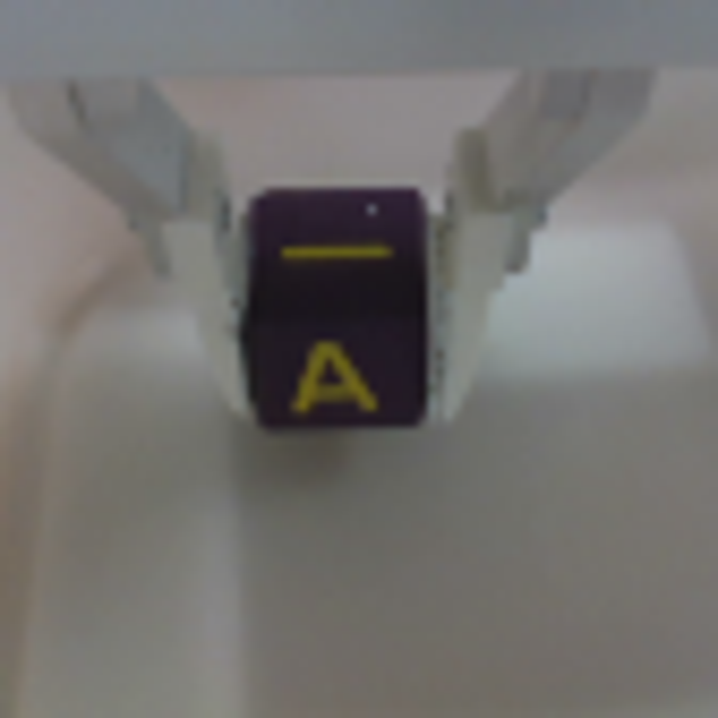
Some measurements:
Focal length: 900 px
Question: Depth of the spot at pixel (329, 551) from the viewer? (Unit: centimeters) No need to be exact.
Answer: 20 centimeters

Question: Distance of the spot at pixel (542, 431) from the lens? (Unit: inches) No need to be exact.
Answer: 8 inches

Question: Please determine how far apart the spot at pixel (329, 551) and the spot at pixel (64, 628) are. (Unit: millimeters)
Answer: 58 millimeters

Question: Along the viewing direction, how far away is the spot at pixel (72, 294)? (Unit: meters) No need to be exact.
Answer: 0.23 meters

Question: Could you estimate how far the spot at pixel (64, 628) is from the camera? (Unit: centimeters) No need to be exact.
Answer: 19 centimeters

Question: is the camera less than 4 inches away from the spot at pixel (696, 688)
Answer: no

